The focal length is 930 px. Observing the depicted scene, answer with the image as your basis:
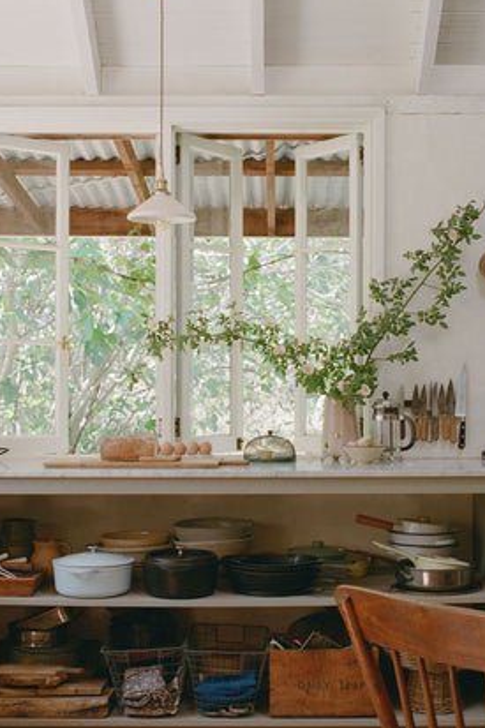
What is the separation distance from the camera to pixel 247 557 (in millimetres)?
3637

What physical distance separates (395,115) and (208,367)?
4.44 feet

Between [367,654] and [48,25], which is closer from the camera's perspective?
[367,654]

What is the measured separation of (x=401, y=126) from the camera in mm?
4014

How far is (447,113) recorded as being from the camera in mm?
4003

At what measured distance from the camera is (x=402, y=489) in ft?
11.0

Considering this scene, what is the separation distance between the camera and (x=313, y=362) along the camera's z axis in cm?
412

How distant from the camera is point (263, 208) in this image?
5509 millimetres

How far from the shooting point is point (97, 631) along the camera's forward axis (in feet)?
13.1

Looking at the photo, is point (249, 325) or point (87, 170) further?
point (87, 170)

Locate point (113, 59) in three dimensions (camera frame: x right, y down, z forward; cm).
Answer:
(-55, -130, 405)

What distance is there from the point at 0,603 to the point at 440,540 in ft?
5.35

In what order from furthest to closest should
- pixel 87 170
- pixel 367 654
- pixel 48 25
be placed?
pixel 87 170
pixel 48 25
pixel 367 654

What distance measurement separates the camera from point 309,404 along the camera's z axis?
162 inches

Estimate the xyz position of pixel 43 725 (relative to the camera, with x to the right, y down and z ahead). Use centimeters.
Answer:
(-73, 132, 342)

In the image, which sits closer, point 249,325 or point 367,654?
point 367,654

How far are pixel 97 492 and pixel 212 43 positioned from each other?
1.95 meters

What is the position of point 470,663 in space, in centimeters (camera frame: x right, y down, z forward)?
(35, 47, 143)

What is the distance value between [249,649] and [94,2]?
2.70m

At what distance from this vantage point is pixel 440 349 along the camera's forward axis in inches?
155

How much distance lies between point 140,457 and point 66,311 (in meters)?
0.85

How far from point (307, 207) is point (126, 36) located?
41.2 inches

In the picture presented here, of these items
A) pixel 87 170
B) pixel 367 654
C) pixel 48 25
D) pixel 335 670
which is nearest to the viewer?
pixel 367 654
